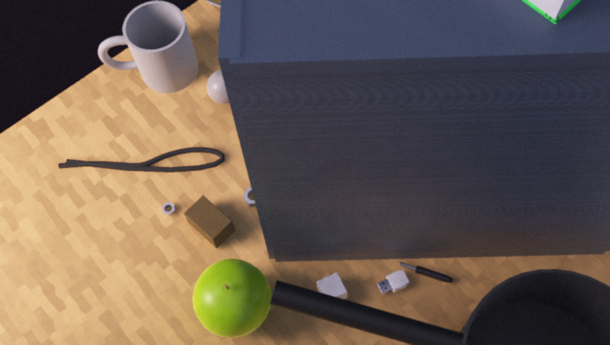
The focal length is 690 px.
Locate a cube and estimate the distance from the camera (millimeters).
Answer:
(332,286), 686 millimeters

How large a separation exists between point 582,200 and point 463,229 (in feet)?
0.357

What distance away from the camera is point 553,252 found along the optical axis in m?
0.707

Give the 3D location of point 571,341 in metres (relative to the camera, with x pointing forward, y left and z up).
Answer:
(0.675, -0.260, -0.164)

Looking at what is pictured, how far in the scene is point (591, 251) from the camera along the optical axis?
0.707m

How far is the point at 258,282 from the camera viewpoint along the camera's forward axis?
653 millimetres

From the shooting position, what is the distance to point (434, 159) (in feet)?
1.654

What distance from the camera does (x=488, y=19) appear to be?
39.6cm

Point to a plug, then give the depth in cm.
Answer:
[393, 282], 70.0 cm

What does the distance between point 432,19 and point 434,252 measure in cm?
35.3

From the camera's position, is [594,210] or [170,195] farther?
[170,195]

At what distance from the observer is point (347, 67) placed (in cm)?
39.3

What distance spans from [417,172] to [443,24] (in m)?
0.154

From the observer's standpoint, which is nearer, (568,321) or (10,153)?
(568,321)

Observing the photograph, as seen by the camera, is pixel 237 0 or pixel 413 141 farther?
pixel 413 141

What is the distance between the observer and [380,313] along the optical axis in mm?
589

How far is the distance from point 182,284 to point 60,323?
128 millimetres

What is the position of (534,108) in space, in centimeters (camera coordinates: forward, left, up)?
(44.0, -14.6, 4.0)

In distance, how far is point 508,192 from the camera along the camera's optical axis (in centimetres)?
56.2
